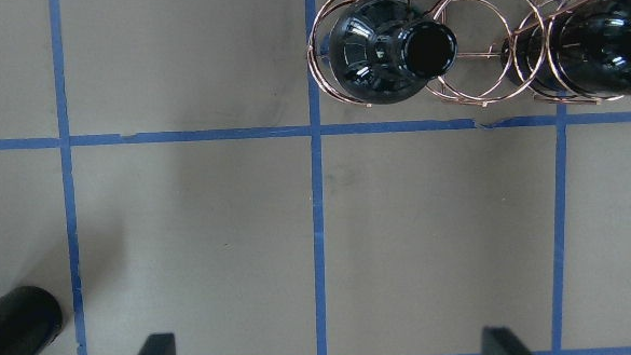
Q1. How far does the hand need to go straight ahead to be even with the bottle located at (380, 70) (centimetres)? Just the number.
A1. 14.5

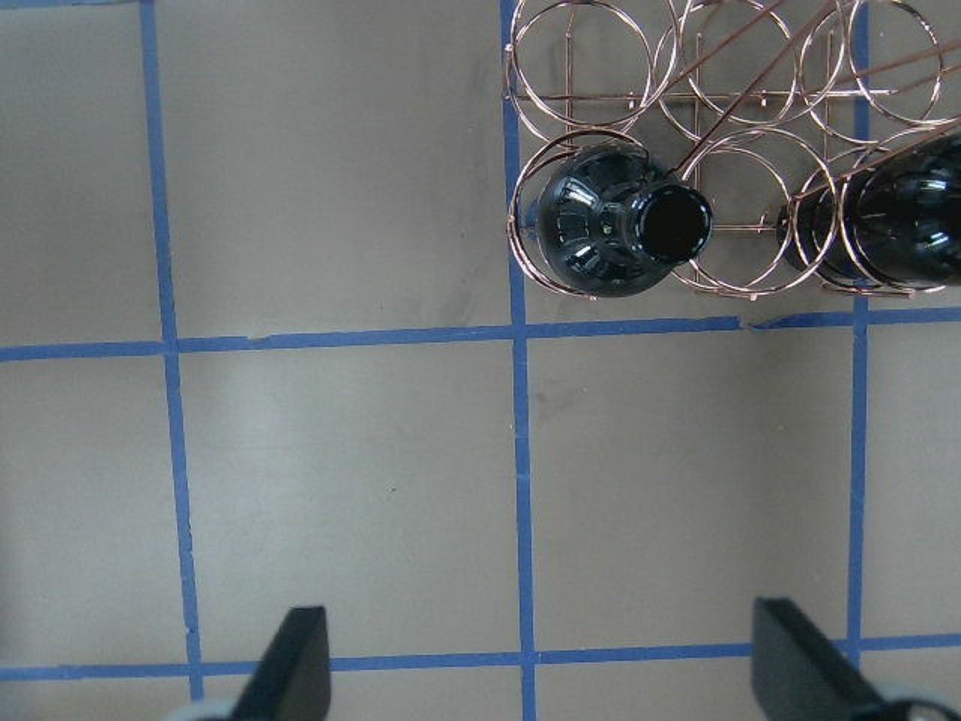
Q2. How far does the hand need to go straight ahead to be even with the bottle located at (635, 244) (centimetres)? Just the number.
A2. 8.1

